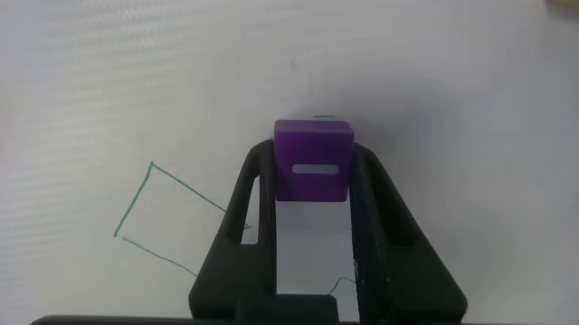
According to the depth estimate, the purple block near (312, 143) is 0.107 metres from the camera.
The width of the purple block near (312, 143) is 0.028 metres.
